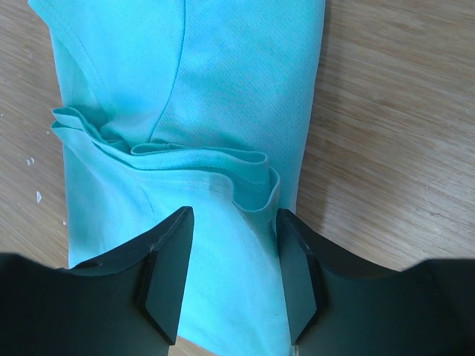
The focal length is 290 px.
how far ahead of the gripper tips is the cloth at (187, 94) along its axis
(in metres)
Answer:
0.079 metres
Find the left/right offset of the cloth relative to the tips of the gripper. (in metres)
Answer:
Left 0.031 metres
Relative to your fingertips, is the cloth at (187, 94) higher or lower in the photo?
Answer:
Higher
